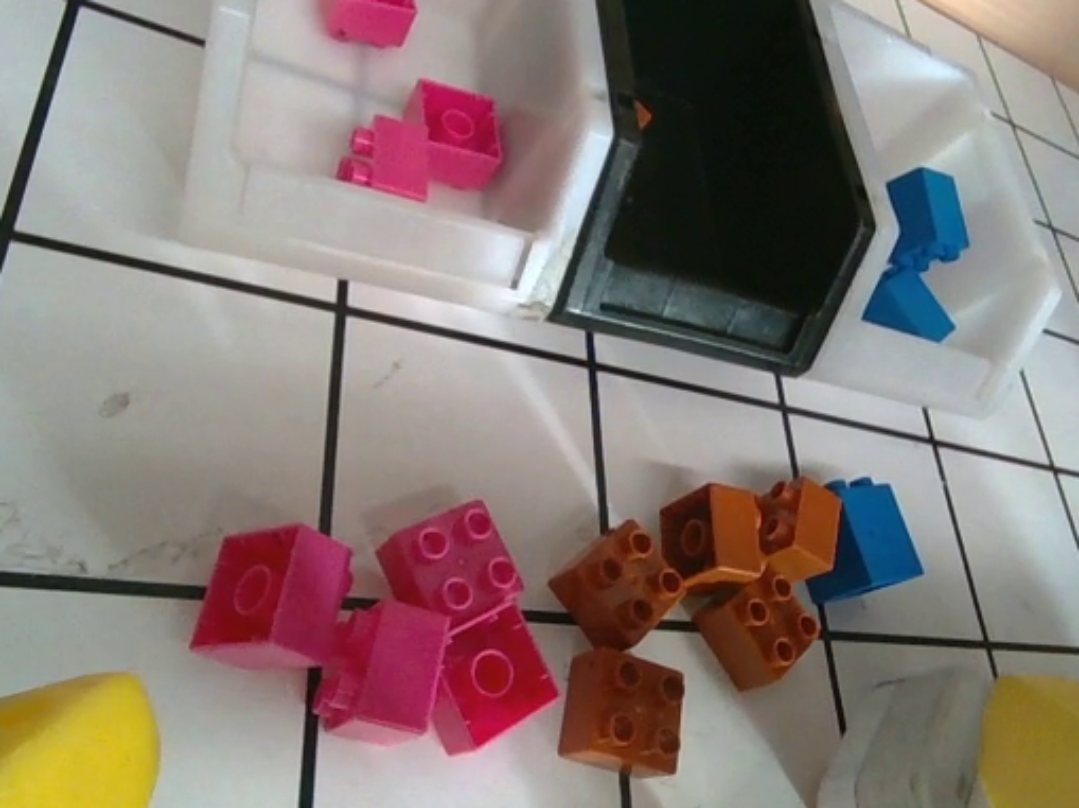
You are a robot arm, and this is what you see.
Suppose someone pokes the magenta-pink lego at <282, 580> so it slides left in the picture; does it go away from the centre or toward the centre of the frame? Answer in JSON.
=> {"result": "away from the centre"}
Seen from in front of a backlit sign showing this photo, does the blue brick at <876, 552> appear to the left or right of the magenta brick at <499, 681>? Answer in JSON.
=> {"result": "right"}
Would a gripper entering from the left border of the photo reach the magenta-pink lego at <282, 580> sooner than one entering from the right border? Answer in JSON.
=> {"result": "yes"}
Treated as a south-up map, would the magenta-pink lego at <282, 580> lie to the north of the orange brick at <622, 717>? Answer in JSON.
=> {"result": "no"}
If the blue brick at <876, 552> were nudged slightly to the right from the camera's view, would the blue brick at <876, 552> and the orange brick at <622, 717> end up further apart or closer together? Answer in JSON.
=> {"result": "further apart"}
